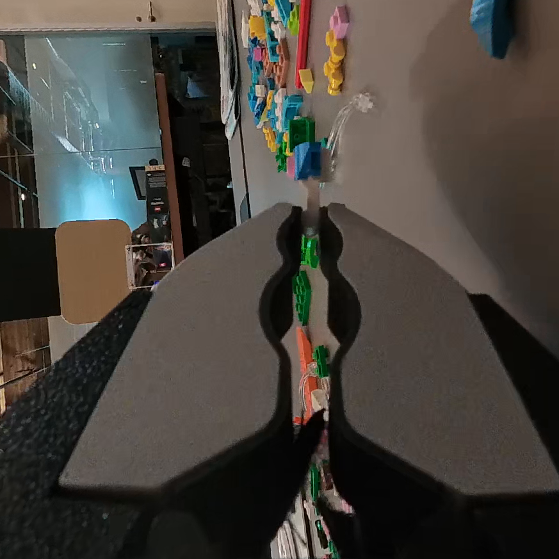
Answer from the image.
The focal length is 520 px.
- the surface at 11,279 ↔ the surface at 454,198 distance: 173.0cm
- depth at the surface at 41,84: 394.2cm
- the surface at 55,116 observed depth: 395.9cm
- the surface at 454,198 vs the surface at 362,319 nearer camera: the surface at 362,319
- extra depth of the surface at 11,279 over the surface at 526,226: 153.1cm
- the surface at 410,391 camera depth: 7.6cm
